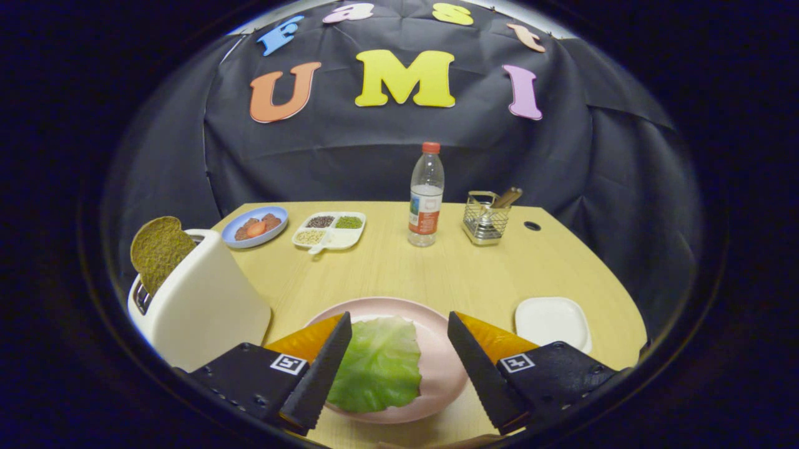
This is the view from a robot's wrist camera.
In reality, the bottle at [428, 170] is 0.058 m wide.
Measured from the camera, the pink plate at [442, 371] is 0.173 m away.
